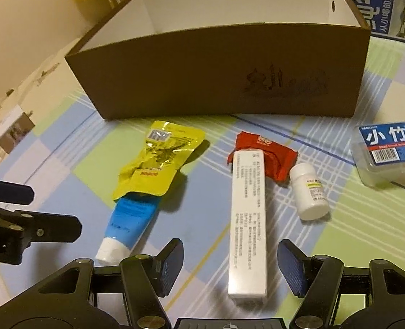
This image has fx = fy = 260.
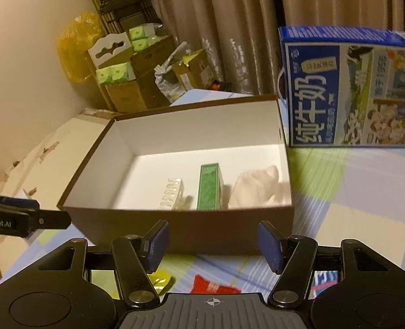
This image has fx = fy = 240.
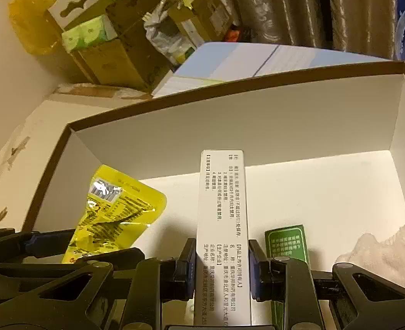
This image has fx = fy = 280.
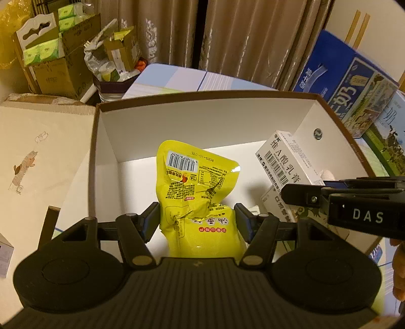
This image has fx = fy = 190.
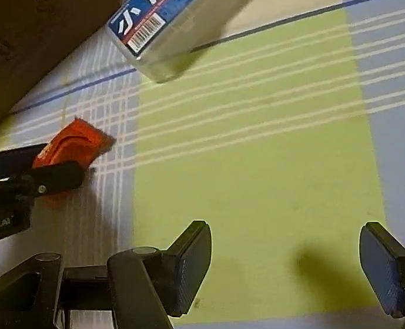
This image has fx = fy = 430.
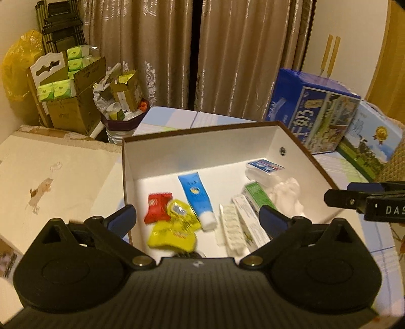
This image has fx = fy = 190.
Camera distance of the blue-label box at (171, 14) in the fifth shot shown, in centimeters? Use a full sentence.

The blue-label box at (171, 14) in the fifth shot shown sits about 27.0 centimetres away.

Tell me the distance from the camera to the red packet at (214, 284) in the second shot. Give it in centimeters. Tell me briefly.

30.1 centimetres.

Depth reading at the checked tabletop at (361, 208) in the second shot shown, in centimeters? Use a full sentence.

The checked tabletop at (361, 208) in the second shot shown sits about 33.7 centimetres away.

